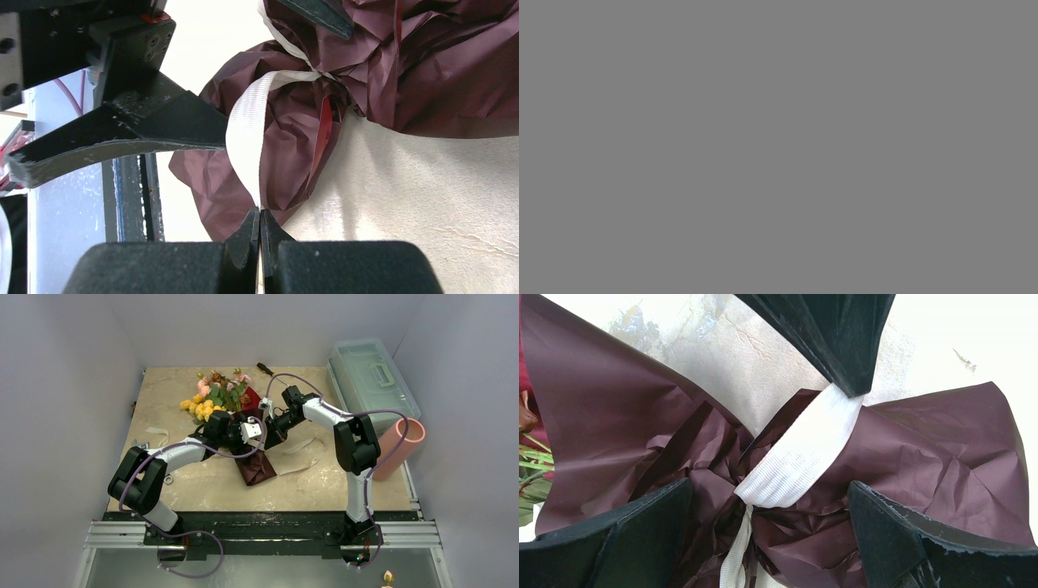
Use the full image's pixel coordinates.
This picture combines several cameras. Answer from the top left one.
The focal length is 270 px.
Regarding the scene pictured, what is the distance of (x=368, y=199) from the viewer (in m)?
0.18

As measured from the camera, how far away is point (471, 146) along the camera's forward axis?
148 millimetres

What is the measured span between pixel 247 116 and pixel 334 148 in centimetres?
8.8

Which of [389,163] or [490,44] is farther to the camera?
[389,163]

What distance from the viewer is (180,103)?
170mm

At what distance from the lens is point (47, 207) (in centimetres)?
60.0

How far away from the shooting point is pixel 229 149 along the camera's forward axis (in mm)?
145

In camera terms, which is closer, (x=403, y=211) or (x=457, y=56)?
(x=457, y=56)

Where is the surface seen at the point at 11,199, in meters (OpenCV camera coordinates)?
(-0.734, 0.141, 0.764)

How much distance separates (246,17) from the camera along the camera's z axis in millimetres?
261

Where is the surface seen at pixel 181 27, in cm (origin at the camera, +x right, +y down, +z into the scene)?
(-10.2, -15.2, 32.8)

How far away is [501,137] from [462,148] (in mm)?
18

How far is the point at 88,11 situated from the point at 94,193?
1.367 feet

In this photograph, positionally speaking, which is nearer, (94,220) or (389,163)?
(389,163)

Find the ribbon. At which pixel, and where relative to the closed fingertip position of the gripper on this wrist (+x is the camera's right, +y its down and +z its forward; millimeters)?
(245, 128), offset (-7, -47, -9)

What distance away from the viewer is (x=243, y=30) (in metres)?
0.26

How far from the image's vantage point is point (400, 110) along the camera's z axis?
15.2cm

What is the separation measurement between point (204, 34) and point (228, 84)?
15.4cm
